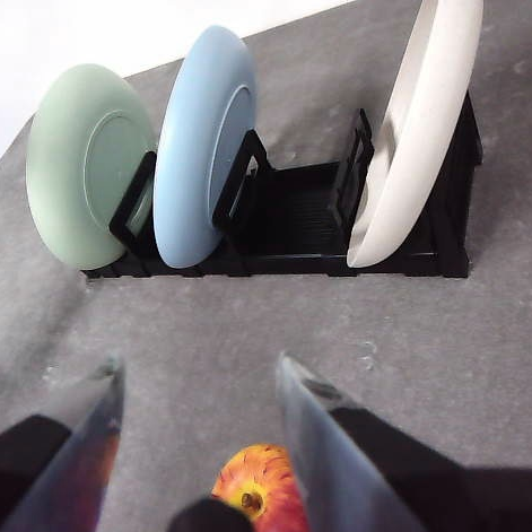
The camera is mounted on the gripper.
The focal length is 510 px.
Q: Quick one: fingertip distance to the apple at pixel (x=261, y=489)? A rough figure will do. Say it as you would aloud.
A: seven inches
